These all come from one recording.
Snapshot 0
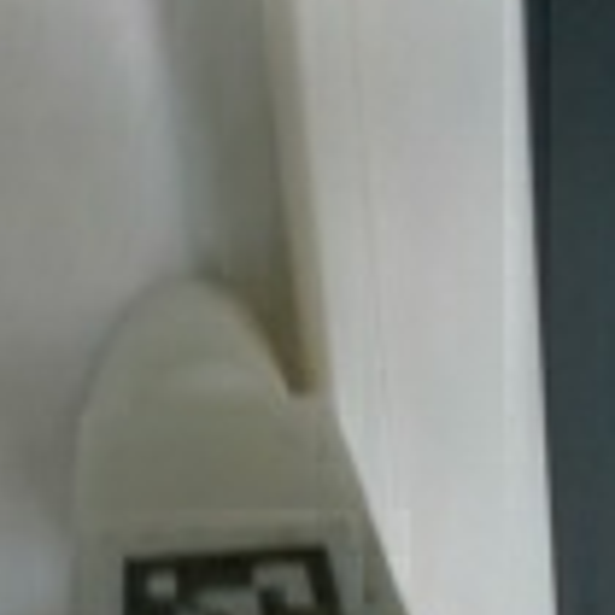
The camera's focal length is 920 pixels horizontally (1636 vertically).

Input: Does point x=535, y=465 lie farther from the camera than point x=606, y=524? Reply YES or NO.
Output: NO
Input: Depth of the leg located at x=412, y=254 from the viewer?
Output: ~0.117 m
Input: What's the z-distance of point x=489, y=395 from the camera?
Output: ~0.122 m
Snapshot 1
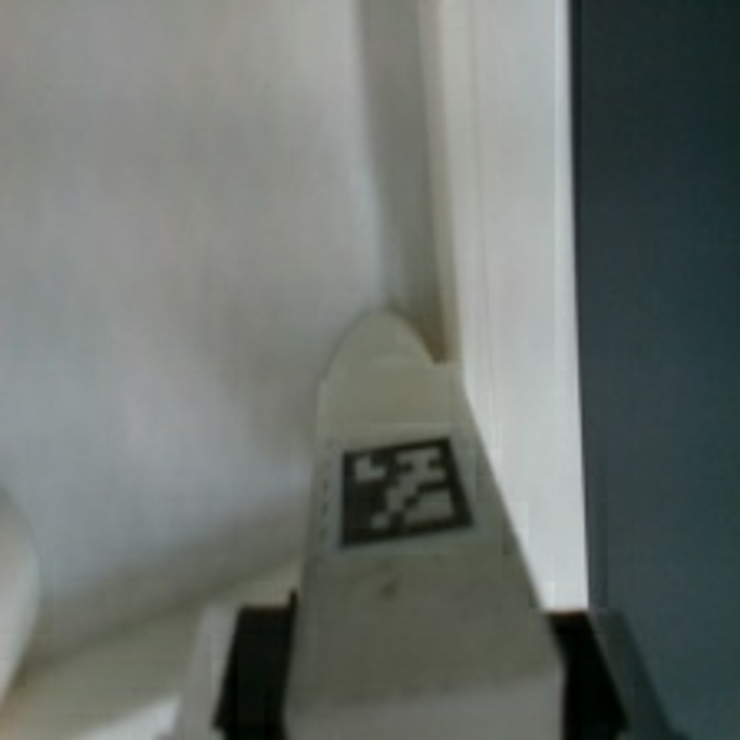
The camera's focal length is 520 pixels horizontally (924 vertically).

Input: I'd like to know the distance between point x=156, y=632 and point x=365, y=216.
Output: ~0.086 m
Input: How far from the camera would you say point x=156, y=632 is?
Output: ~0.145 m
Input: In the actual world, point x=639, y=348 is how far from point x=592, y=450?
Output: ~0.021 m
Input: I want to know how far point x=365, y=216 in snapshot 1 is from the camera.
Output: ~0.135 m
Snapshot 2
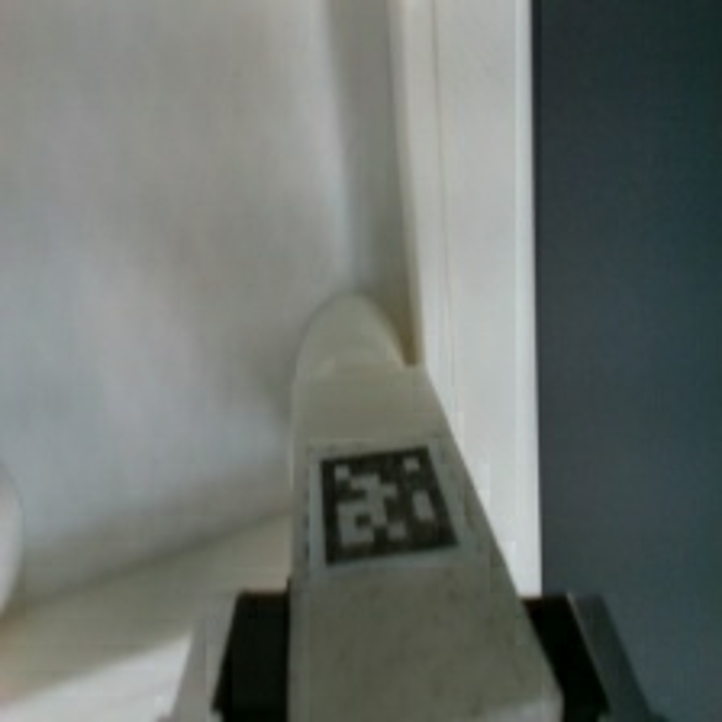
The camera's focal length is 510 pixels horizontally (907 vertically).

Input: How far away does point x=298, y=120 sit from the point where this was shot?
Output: ~0.131 m
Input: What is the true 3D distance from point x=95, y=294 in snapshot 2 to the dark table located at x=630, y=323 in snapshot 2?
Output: ~0.155 m
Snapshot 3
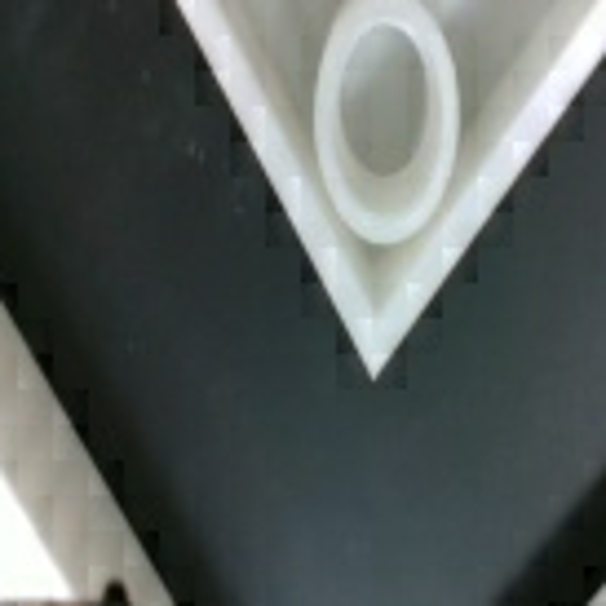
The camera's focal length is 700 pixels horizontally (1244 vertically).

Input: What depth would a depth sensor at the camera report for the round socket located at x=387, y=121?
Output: ~0.177 m
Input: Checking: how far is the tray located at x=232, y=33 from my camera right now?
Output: ~0.155 m
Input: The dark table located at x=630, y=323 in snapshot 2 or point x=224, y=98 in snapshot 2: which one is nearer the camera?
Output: Point x=224, y=98 in snapshot 2
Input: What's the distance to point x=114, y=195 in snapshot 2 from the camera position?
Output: ~0.131 m
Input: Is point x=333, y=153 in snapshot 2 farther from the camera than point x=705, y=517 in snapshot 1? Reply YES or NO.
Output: NO
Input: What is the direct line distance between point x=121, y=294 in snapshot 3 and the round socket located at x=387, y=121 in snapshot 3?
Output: ~0.076 m
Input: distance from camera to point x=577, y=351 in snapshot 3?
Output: ~0.189 m
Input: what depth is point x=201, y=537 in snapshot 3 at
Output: ~0.205 m
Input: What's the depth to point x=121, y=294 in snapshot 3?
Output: ~0.194 m
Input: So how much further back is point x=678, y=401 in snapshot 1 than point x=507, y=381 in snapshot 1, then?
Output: ~0.038 m
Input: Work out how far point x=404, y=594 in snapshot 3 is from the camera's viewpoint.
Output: ~0.205 m
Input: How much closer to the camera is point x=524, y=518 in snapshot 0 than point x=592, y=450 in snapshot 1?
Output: 0.031 m
